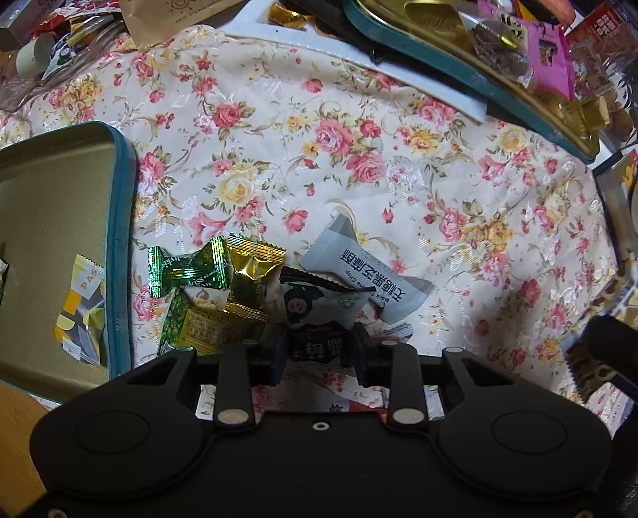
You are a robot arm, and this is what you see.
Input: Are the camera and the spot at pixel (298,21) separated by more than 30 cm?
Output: No.
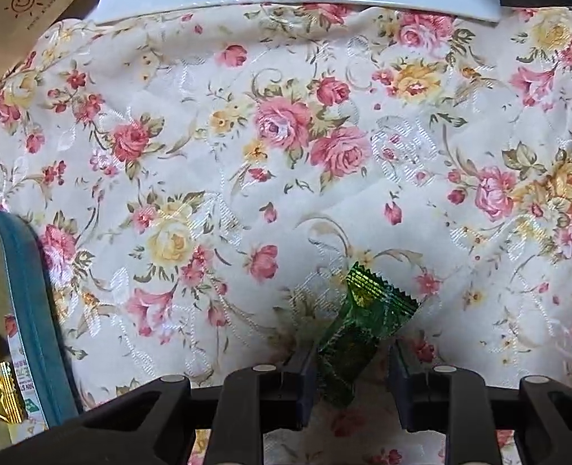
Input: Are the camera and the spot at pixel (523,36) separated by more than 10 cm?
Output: Yes.
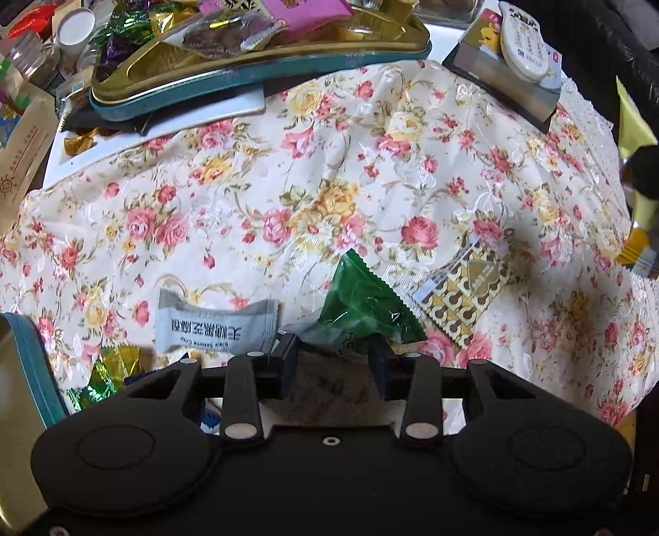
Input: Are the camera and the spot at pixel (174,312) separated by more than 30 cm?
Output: No.
